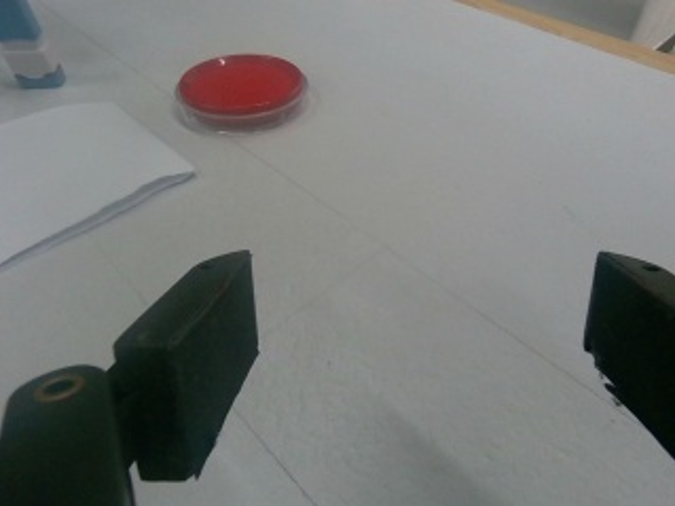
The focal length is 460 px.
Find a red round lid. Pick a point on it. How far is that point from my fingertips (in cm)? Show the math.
Where the fingertips would meet: pixel (416, 280), depth ≈ 11.2 cm
Red round lid: pixel (235, 85), depth ≈ 28.2 cm
Ahead = object depth - fingertip depth = 28.2 - 11.2 = 17.0 cm
Right of the fingertips ≈ -9.7 cm
Down from the fingertips ≈ -11.0 cm
Distance = √(ahead² + right² + down²) = √(17.0² + (-9.7)² + (-11.0)²) = 22.5 cm
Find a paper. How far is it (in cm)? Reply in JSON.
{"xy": [32, 181], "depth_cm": 22.2}
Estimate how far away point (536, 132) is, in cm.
28.2
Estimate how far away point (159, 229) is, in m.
0.209
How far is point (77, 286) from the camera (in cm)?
18.4
